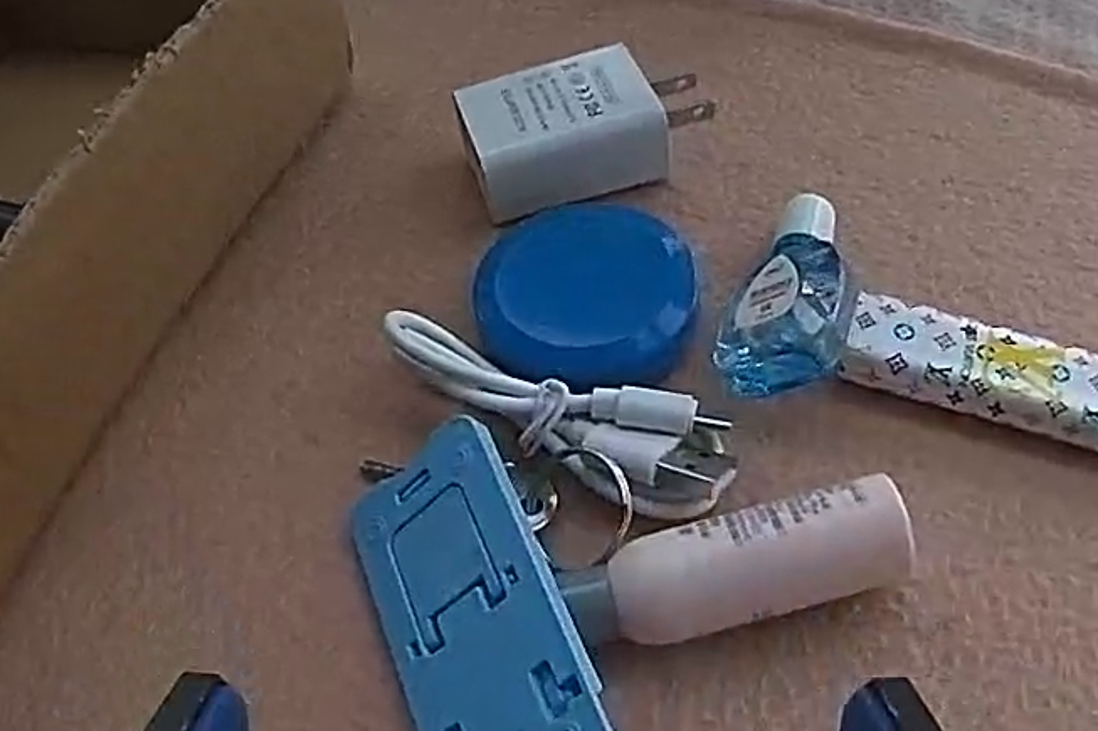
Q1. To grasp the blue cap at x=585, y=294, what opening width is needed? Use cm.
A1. I'd say 4.8 centimetres.

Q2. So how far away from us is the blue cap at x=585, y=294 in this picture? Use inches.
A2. It's roughly 8.6 inches from the lens.

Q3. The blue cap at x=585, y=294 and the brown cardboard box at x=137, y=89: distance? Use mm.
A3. They're about 105 millimetres apart.

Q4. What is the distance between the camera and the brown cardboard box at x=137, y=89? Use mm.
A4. That's 197 millimetres.

